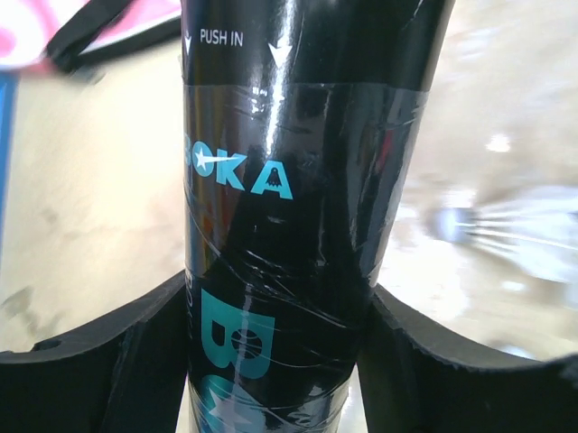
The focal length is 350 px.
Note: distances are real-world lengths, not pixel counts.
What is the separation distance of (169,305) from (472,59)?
0.285 m

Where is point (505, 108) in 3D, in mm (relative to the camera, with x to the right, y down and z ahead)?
(162, -85, 268)

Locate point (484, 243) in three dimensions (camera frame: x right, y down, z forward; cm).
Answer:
(14.4, 1.8, 26.6)

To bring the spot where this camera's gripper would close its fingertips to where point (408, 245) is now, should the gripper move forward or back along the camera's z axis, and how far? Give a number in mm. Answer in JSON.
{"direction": "forward", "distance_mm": 126}

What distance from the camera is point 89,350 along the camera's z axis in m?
0.067

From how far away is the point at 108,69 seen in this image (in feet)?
0.995

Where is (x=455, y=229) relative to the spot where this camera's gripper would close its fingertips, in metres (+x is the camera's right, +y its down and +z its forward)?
(0.132, -0.017, 0.122)

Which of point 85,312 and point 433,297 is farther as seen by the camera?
point 85,312

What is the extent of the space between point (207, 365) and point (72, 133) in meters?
0.288

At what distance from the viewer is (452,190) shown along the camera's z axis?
0.272 meters

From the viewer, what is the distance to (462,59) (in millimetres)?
273

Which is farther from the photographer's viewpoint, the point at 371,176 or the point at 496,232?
the point at 496,232

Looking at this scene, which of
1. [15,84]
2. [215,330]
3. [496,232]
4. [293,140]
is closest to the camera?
[293,140]

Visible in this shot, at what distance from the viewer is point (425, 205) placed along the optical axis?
27.3cm

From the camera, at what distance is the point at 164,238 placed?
0.295 metres

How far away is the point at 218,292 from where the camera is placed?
0.312 ft

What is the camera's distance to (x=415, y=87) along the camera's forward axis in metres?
0.084

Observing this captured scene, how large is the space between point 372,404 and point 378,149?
7.6 centimetres

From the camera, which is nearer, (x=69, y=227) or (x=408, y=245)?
(x=408, y=245)

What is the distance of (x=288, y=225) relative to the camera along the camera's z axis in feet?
0.278

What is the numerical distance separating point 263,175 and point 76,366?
0.170ft

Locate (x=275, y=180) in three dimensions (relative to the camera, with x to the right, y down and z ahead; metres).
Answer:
(-0.004, -0.009, 0.081)

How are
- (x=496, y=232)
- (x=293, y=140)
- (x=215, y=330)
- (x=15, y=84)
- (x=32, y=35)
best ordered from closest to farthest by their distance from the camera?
(x=293, y=140) < (x=215, y=330) < (x=496, y=232) < (x=32, y=35) < (x=15, y=84)

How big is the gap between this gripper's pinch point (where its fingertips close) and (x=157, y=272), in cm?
18.3

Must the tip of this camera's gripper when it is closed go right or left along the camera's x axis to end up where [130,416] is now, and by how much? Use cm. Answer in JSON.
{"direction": "left", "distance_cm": 3.0}

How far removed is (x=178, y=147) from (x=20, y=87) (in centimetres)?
15.8

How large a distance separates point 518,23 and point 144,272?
0.361 meters
